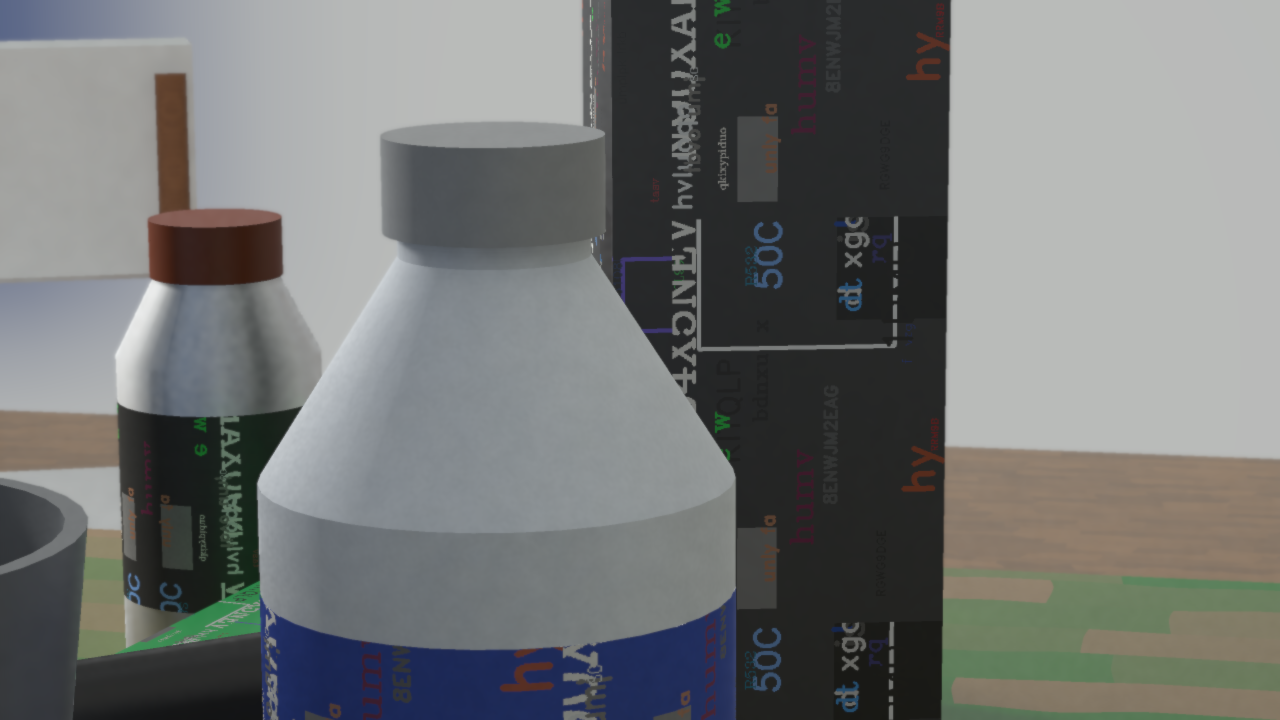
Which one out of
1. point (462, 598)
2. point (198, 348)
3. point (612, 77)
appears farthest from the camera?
point (198, 348)

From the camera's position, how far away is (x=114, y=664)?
0.503 metres

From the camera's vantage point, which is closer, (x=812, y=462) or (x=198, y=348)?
(x=812, y=462)

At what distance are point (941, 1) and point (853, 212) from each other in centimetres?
4.1

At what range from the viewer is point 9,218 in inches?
112.15

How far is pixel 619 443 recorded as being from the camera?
1.354ft

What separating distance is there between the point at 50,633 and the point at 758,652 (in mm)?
213

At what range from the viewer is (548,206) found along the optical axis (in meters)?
0.415

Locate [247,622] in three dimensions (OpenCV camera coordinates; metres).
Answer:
(-0.077, 0.051, 0.625)

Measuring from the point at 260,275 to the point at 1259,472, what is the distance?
4.364 meters

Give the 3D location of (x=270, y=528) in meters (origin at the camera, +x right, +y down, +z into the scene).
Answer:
(-0.049, 0.022, 0.422)

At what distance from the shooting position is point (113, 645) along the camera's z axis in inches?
29.21

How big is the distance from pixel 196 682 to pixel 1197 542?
4.110 m

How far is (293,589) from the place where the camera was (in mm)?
418

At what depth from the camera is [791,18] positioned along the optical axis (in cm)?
57.2

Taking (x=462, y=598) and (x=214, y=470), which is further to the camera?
(x=214, y=470)

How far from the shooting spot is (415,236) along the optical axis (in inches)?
16.42
